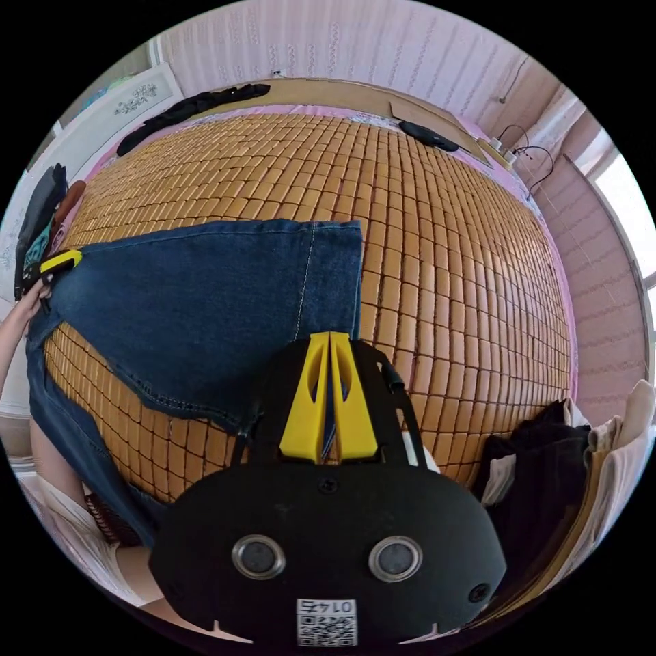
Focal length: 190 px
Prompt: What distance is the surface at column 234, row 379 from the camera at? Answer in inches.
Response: roughly 5.5 in

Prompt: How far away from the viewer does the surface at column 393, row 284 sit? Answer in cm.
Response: roughly 17.4 cm

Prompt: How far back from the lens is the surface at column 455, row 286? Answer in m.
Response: roughly 0.181 m

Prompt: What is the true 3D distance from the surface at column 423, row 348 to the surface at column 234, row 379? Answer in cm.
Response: roughly 16.5 cm

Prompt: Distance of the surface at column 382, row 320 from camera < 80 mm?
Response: nope

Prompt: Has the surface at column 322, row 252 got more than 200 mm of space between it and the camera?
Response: nope

